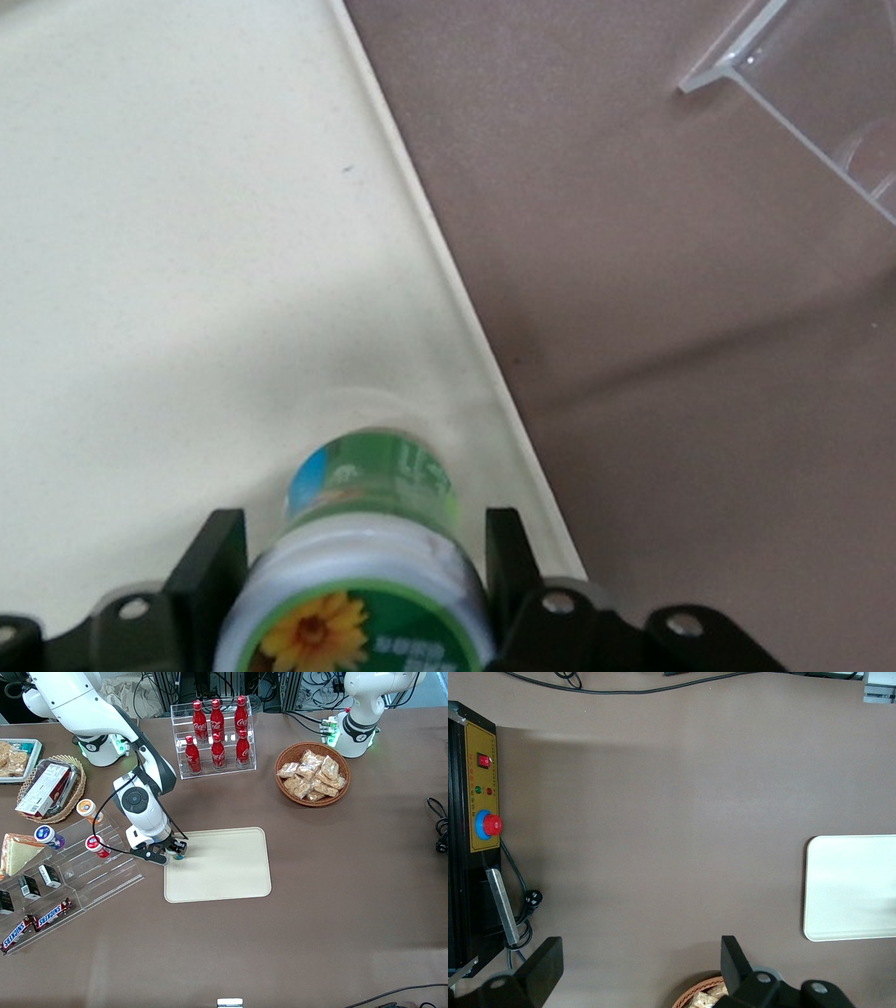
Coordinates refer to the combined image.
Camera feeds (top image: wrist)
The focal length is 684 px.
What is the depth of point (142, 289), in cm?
20.9
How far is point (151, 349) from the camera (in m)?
0.211
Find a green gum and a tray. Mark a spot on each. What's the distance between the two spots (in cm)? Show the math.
Green gum: pixel (364, 591), depth: about 12.0 cm
Tray: pixel (71, 319), depth: about 21.2 cm
Gap across the image: about 10.8 cm
Depth gap = 21.2 - 12.0 = 9.2 cm
Straight-line distance = sqrt(gap across the image^2 + depth gap^2) = sqrt(10.8^2 + 9.2^2) = 14.2 cm
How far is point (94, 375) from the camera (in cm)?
21.3
